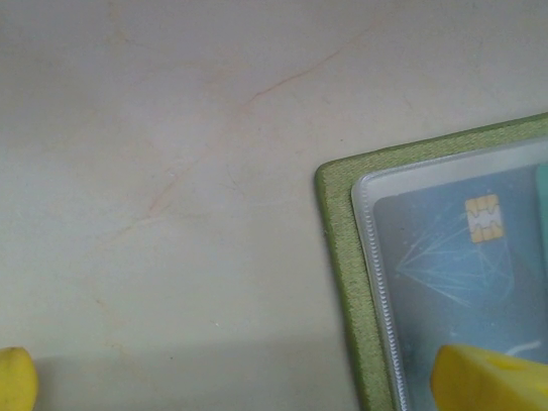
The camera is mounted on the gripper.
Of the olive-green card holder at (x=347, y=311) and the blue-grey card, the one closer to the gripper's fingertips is the olive-green card holder.
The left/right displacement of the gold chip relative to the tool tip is 0.067 metres to the right.
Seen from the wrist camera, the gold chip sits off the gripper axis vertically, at 0.026 metres up.
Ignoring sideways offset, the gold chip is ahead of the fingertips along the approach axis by 0.026 metres.
